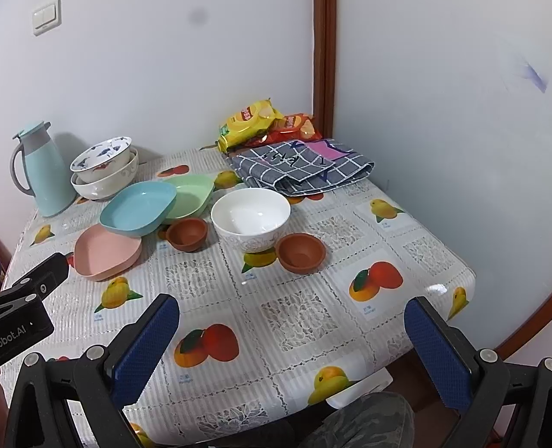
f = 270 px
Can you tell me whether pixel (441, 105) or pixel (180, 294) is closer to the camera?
pixel (180, 294)

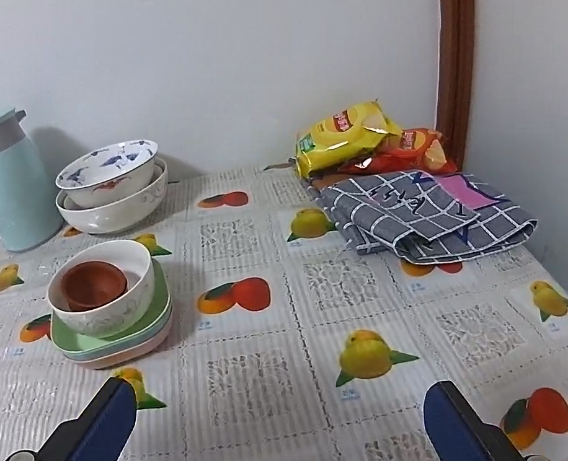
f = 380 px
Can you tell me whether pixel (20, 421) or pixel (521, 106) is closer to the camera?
pixel (20, 421)

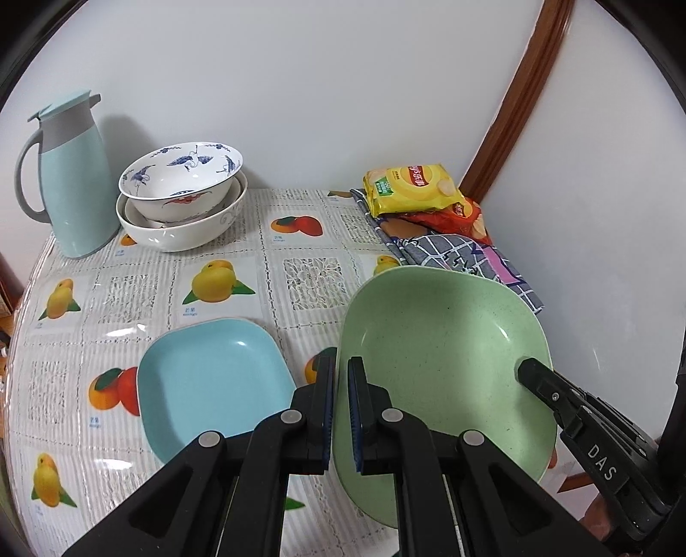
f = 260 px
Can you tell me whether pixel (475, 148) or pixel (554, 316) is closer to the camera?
pixel (554, 316)

